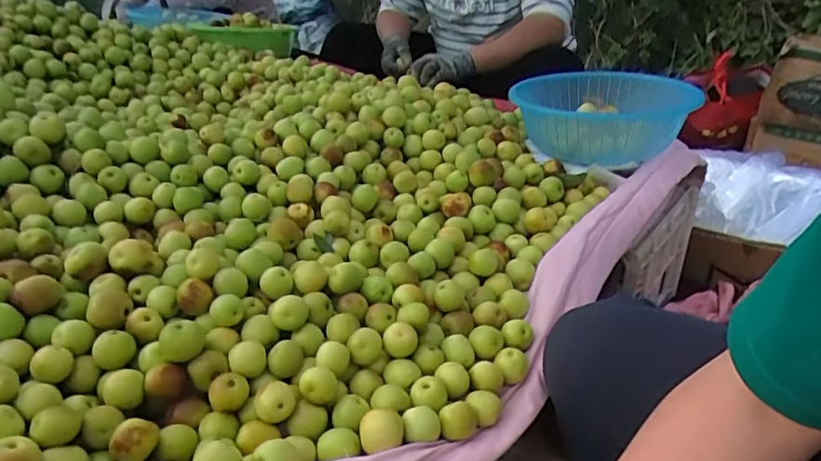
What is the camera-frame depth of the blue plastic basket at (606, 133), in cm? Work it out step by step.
Edges: (509, 99), (705, 99)
Physical span parallel to the image plane ~ 31.9 cm
Span in the image = 705 - 509 = 196 px
Focal length ~ 570 px
Depth = focal length * physical span / span in the image = 570 * 31.9 / 196 = 92.8 cm
